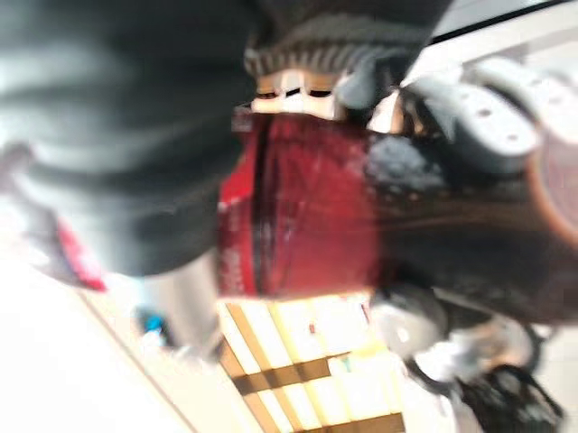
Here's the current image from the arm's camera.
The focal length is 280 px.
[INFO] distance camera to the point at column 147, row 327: 3.1 in
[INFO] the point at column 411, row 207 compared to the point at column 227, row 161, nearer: The point at column 227, row 161
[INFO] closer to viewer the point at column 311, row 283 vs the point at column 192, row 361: The point at column 192, row 361
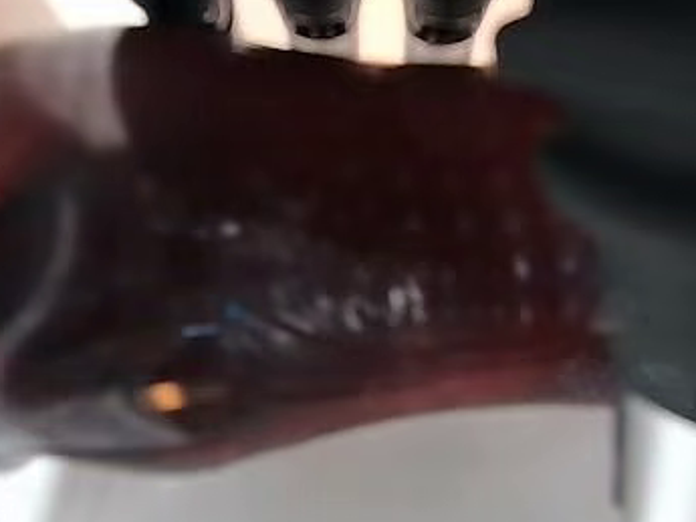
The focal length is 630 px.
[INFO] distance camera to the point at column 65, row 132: 3.9 in
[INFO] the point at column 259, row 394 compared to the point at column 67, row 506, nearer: The point at column 259, row 394
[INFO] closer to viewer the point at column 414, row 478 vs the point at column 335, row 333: The point at column 335, row 333
